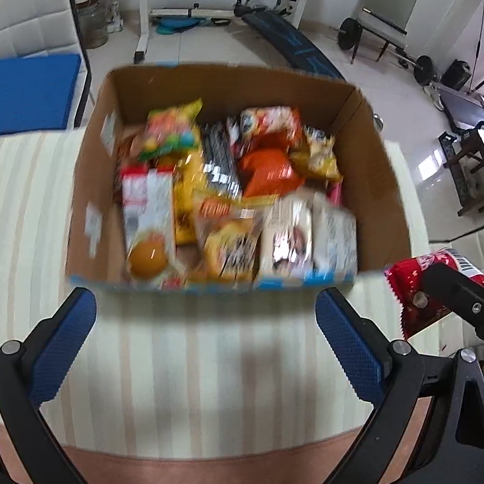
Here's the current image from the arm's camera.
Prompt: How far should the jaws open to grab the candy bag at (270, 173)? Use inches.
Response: About 2.4 inches

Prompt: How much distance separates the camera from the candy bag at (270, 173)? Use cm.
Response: About 31.1 centimetres

